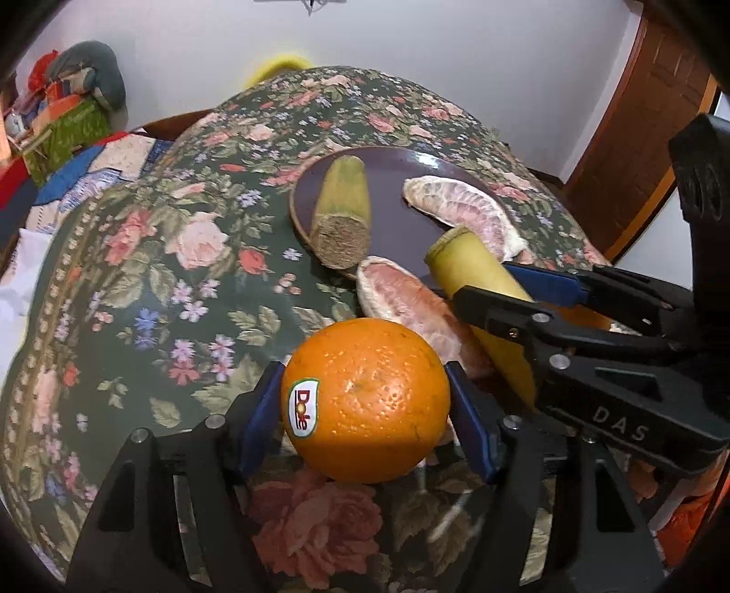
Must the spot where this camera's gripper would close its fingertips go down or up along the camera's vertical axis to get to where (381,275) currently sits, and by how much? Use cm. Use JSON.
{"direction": "up", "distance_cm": 4.5}

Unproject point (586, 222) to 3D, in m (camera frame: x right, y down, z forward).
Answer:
(1.678, -0.542, 1.594)

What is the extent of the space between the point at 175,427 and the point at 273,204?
0.170 m

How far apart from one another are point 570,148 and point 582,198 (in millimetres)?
421

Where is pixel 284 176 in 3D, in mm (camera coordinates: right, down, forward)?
(-78, -112, 244)

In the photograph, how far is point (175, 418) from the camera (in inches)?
3.90

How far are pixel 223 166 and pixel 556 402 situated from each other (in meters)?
0.318

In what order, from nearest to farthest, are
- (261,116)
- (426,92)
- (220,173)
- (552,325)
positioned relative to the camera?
(552,325) → (220,173) → (261,116) → (426,92)

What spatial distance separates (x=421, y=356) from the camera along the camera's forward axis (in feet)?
0.307

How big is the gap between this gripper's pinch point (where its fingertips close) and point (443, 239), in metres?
0.080

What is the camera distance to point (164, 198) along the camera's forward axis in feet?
0.587

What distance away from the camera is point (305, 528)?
8.5cm

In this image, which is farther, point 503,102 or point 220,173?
point 503,102

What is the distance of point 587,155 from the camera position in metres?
1.429

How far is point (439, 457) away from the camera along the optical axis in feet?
0.379

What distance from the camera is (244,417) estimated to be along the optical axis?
0.074 metres

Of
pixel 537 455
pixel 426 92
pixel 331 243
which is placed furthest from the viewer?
pixel 426 92

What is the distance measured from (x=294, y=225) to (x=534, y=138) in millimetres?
2081

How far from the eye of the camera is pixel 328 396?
0.271 feet

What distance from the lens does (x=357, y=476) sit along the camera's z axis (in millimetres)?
82

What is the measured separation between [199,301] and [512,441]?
16.4 centimetres

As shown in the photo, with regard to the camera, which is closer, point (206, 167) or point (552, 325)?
point (552, 325)

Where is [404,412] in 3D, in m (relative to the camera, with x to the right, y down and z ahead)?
(0.012, 0.036, 0.081)

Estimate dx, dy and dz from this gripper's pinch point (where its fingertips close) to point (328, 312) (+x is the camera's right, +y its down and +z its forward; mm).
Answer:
(-21, -24, 29)

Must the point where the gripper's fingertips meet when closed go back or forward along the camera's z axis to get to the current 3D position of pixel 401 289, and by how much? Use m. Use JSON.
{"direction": "forward", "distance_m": 0.019}

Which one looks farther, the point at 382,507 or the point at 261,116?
the point at 261,116

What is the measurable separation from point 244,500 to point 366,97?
0.559 meters
